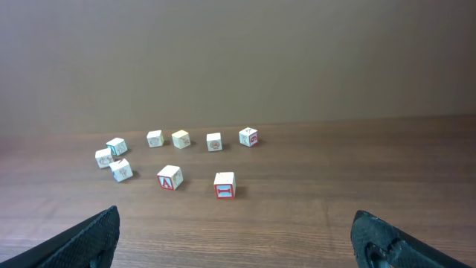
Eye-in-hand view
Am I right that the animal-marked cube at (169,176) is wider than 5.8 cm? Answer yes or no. No.
